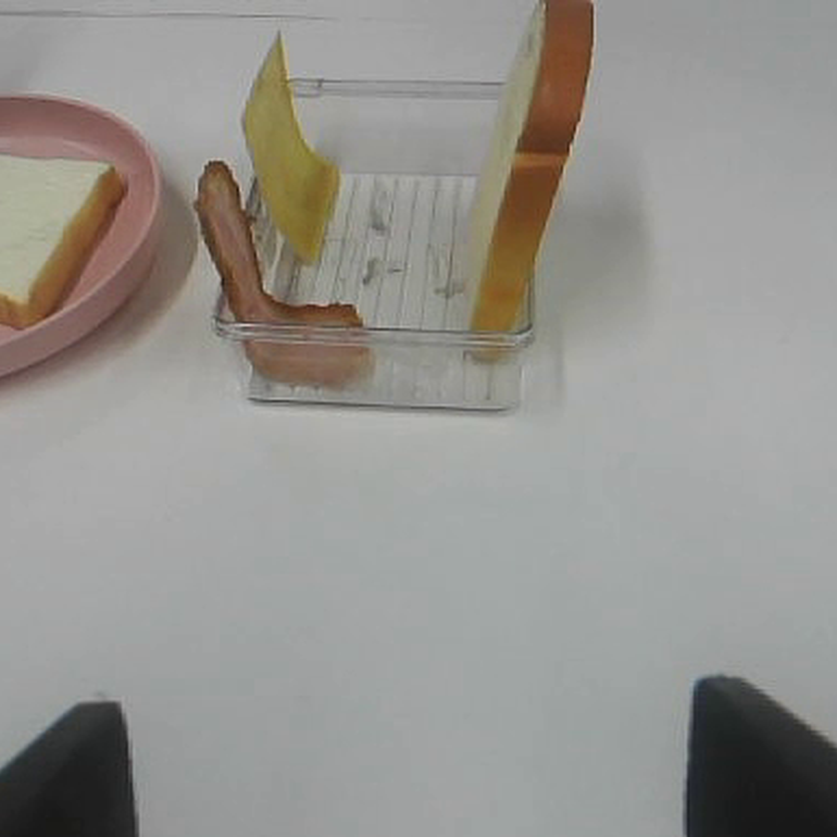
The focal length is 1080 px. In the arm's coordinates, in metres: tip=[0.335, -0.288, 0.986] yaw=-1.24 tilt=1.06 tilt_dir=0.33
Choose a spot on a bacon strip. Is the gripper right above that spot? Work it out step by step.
Bacon strip: at (329, 364)
Where the gripper would land: below the picture
Offset right in the picture: about -0.018 m
Offset up in the picture: about 0.281 m
Picture right, in the arm's axes = (cos(yaw), sin(yaw)) = (cos(-1.24), sin(-1.24)) = (0.325, -0.946)
Picture up, in the arm's axes = (-sin(yaw), cos(yaw)) = (0.946, 0.325)
Move = offset right * picture right + offset up * picture up = -0.018 * (0.325, -0.946) + 0.281 * (0.946, 0.325) = (0.260, 0.108) m
Target = tip + move = (0.335, -0.288) + (0.260, 0.108) = (0.595, -0.180) m
Distance to move = sqrt(0.260^2 + 0.108^2) = 0.282 m
Lined up (within 0.02 m)? 0.282 >= 0.02, so no
